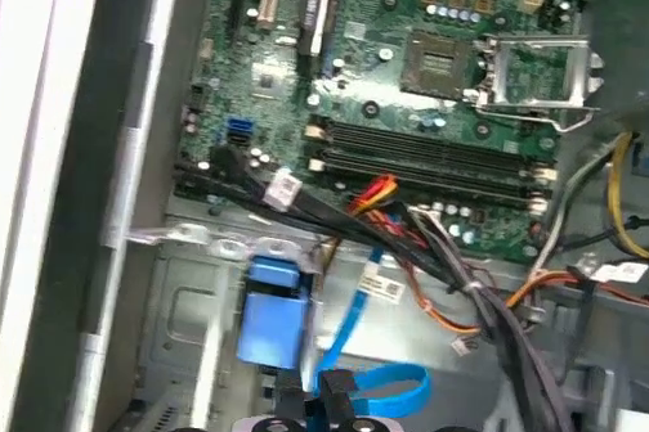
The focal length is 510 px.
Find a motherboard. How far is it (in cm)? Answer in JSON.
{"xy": [437, 37], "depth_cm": 34.1}
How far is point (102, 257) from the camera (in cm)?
18.4
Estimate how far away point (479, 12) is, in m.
0.340
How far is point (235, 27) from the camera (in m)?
0.340
